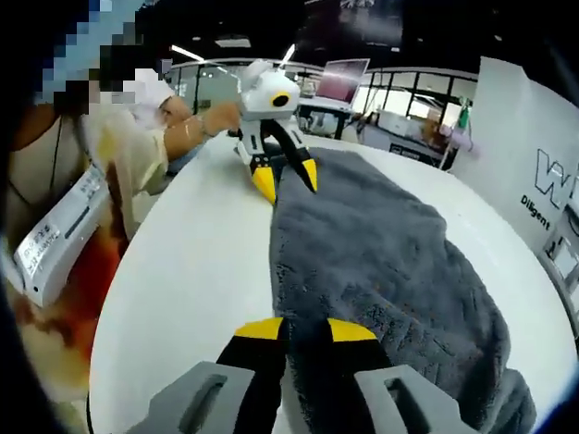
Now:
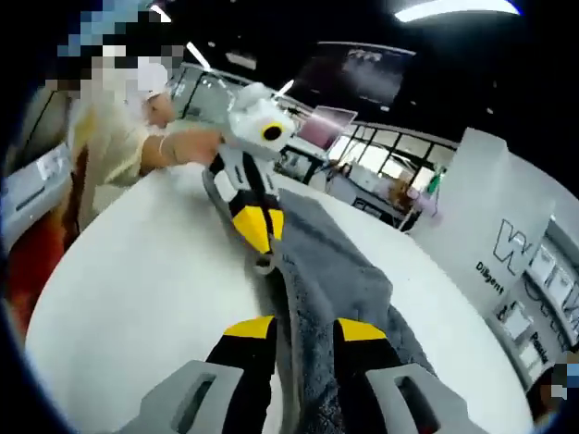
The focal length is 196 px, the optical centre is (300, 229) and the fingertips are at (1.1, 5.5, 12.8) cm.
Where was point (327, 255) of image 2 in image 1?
[379, 200]
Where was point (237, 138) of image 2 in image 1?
[252, 112]
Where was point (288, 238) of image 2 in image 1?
[331, 190]
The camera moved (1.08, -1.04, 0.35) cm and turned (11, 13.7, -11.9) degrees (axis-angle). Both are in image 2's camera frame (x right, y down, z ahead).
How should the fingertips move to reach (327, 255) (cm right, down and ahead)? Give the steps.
Same point in image 1: (379, 200)
Lens distortion: small
Corrected for the turn = (379, 200) rotated by (-11, -13.7, 11.9) degrees = (329, 249)
Parallax in y = 249 - 255 = -6 px, too small to triangulate
Depth ≈ 30.1 cm
Right of the camera ≈ 4.3 cm
Down from the camera ≈ 4.1 cm
Offset = (right, down, depth) - fingertips = (4.3, 4.1, 30.1) - (1.1, 5.5, 12.8) = (3.2, -1.4, 17.3) cm
Between the fingers? no
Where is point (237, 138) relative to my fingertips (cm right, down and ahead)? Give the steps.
Same point in image 1: (252, 112)
Lens distortion: too large to triangulate
Depth ≈ 19.7 cm
Right of the camera ≈ -7.1 cm
Down from the camera ≈ -10.4 cm
Offset = (right, down, depth) - fingertips = (-7.1, -10.4, 19.7) - (1.1, 5.5, 12.8) = (-8.2, -15.9, 6.9) cm
Between the fingers? no
